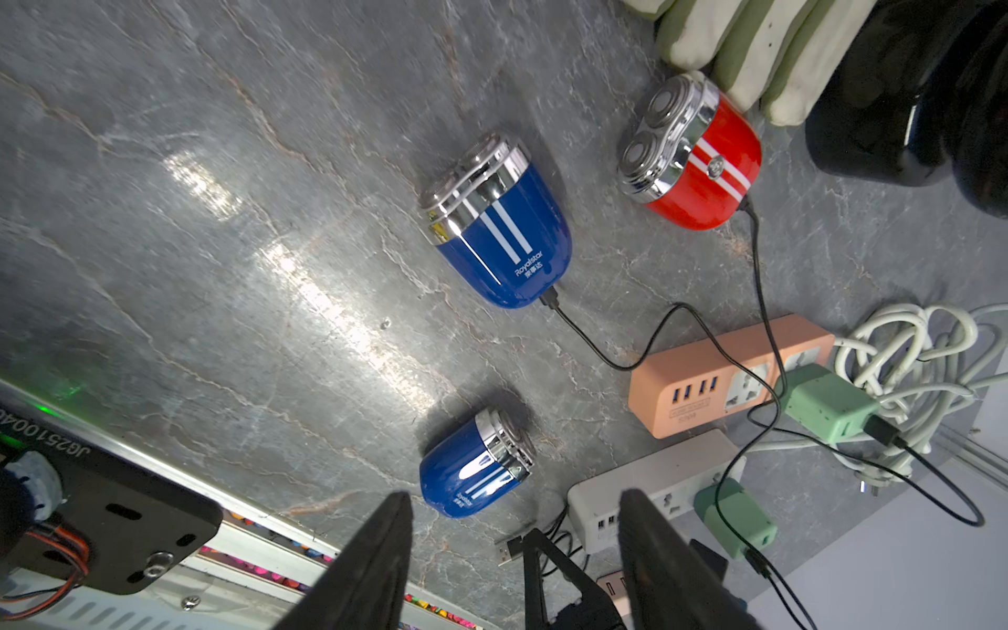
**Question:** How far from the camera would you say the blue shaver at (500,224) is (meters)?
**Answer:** 0.149 meters.

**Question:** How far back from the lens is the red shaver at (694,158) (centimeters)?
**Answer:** 16.4 centimeters.

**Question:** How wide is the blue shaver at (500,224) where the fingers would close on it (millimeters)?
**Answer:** 68 millimeters.

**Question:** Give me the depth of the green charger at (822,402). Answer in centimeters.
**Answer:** 24.4 centimeters.

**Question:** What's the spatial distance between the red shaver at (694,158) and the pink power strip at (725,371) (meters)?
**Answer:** 0.149 meters.

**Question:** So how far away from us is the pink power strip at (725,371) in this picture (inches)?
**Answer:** 9.7 inches.

